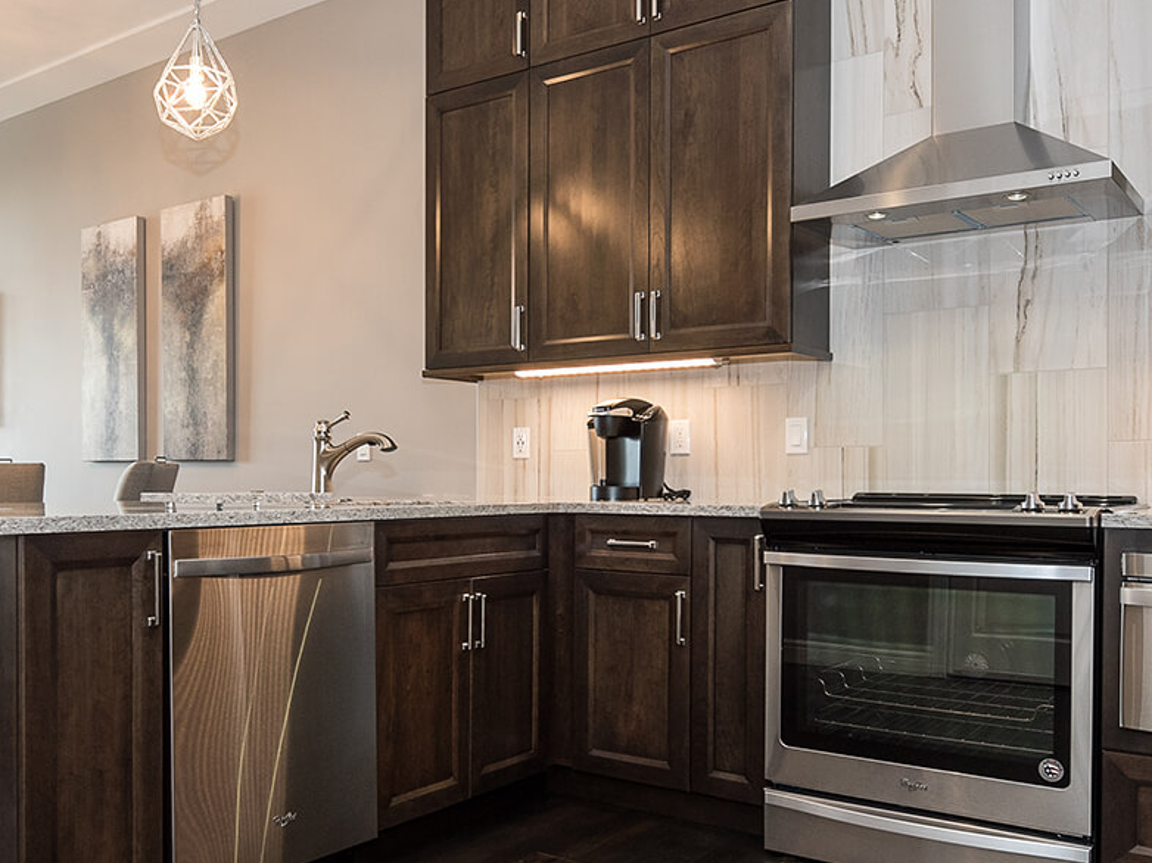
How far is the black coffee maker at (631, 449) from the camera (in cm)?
356.6
